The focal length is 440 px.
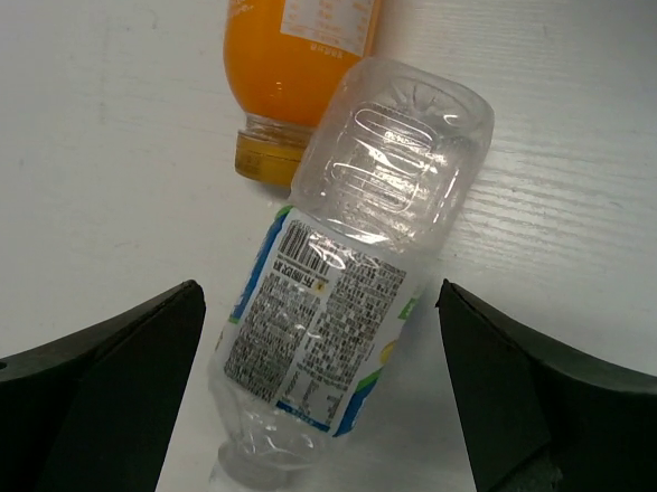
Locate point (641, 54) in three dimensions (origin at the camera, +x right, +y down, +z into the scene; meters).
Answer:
(0.140, -0.086, 0.190)

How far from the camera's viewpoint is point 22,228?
273mm

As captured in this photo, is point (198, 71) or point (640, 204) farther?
point (198, 71)

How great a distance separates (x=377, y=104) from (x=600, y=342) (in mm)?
145

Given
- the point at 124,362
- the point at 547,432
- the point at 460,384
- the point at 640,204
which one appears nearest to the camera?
the point at 547,432

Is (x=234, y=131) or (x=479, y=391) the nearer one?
(x=479, y=391)

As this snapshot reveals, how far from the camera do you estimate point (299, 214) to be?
6.47 inches

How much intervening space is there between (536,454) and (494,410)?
0.02 metres

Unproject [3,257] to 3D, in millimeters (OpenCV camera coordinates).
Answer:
(-203, 7, 276)

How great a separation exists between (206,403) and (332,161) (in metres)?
0.16

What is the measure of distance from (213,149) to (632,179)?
207mm

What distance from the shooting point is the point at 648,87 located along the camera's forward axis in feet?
0.62

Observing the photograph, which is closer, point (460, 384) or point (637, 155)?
point (460, 384)

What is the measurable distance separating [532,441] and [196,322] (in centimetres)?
10.5

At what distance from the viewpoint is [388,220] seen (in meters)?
0.16

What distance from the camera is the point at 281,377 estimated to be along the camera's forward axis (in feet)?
0.53

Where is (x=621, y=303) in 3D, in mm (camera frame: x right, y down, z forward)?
(131, 26, 190)

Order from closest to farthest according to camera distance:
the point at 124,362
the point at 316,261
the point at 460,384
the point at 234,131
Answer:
the point at 124,362
the point at 460,384
the point at 316,261
the point at 234,131

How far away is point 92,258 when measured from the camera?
0.26 metres

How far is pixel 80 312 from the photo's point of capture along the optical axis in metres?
0.26

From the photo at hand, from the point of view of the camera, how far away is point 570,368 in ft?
0.25

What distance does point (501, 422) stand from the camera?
0.09m
